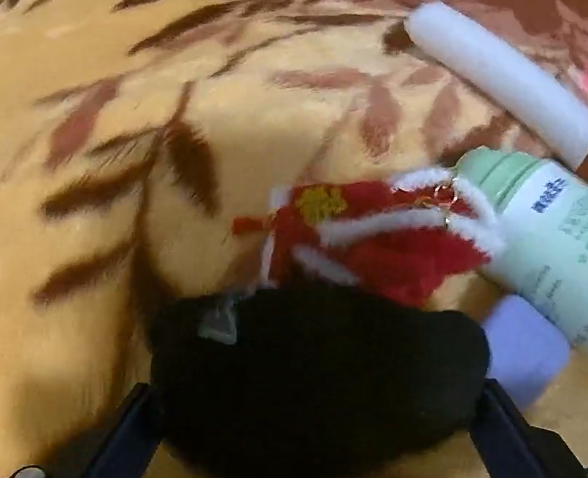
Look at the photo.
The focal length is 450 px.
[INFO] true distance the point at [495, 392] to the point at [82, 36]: 29.0 centimetres
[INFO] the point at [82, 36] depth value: 24.4 centimetres
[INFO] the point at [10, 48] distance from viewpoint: 24.5 centimetres
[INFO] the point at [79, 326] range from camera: 13.2 centimetres
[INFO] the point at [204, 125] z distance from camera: 18.4 centimetres
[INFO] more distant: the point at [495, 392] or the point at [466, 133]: the point at [466, 133]
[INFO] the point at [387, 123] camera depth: 19.0 centimetres
